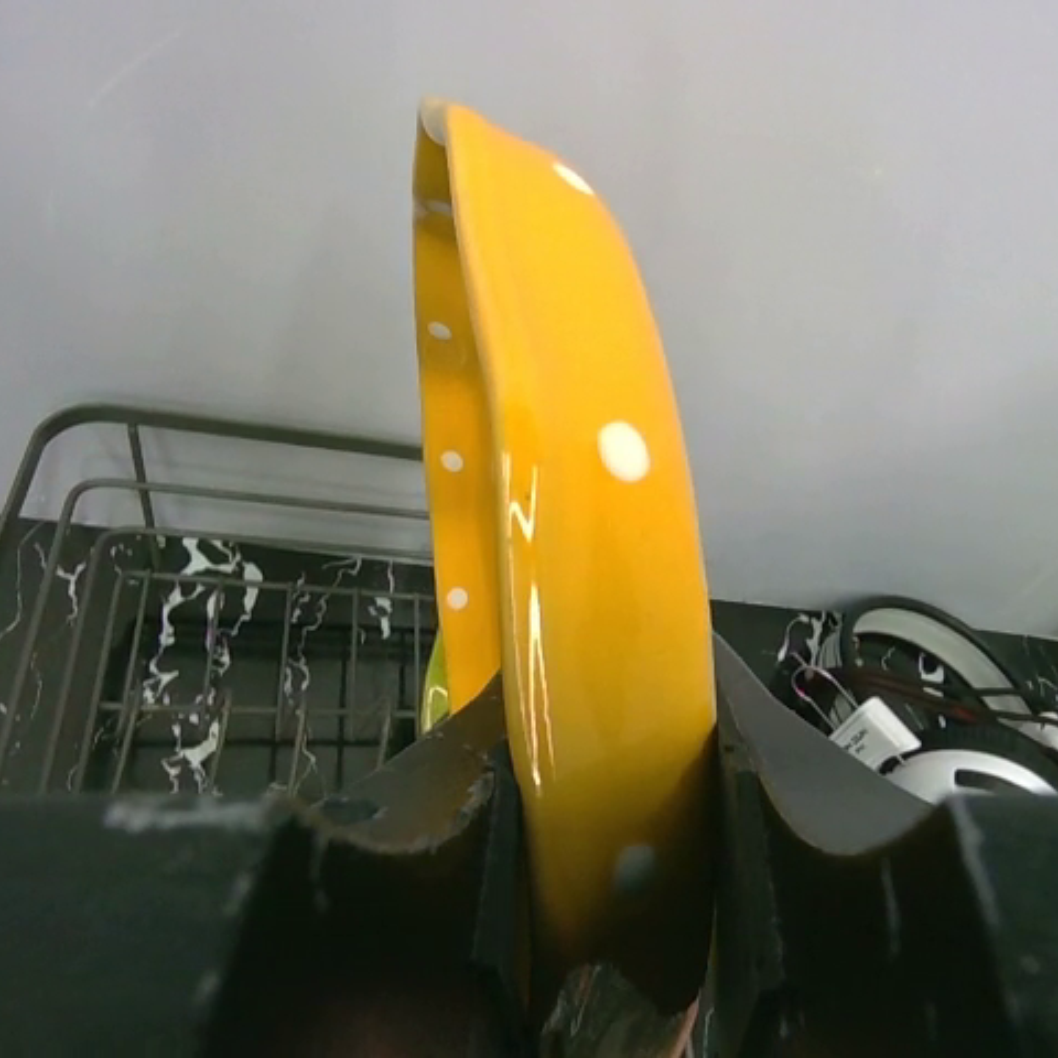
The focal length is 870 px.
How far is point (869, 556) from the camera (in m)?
0.500
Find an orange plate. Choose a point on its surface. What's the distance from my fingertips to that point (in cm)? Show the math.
Where the fingertips would meet: at (626, 651), depth ≈ 14.9 cm
Orange plate: at (552, 552), depth ≈ 9.3 cm
Forward = object depth - fingertip depth = 9.3 - 14.9 = -5.6 cm
Right of the fingertips ≈ -0.7 cm
Down from the fingertips ≈ -1.8 cm
Total distance = √(forward² + right² + down²) = √((-5.6)² + (-0.7)² + (-1.8)²) = 5.9 cm
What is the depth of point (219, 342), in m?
0.311
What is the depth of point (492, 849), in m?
0.080
